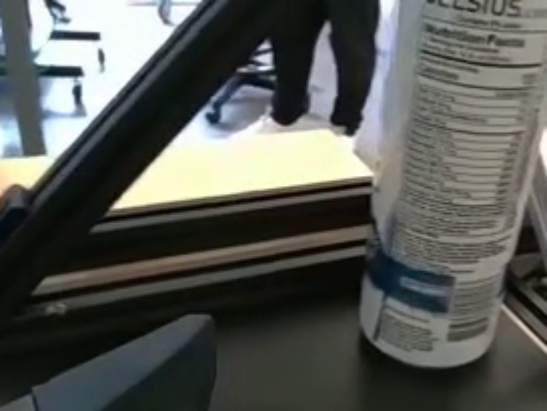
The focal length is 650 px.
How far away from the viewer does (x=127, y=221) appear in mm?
291

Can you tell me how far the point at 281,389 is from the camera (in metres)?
0.250

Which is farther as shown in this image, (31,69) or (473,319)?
(31,69)

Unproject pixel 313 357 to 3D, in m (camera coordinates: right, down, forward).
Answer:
(0.017, 0.063, 0.266)

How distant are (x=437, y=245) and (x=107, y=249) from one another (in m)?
0.139

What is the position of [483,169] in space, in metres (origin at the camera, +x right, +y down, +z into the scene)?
(0.072, -0.012, 0.214)

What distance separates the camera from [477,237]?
8.93 inches

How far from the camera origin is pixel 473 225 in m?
0.224

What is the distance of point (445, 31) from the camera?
0.650 ft

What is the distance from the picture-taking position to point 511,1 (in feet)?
0.613

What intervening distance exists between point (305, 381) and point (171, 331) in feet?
0.544

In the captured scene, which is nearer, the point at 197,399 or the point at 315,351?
the point at 197,399

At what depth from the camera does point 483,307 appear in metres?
0.246

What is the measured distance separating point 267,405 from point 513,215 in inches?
4.56

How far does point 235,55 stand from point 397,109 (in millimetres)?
59

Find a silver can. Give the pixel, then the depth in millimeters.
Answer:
(451, 155), 215 millimeters

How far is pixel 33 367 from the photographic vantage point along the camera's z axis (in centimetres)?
25.7
